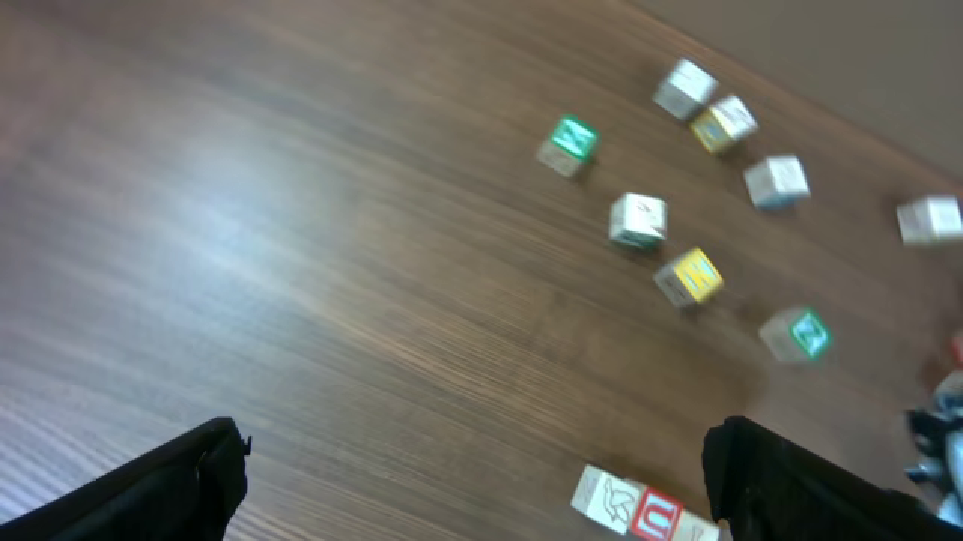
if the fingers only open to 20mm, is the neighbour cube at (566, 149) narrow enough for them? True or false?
false
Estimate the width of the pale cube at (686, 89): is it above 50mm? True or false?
false
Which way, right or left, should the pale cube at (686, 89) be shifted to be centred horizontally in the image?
left
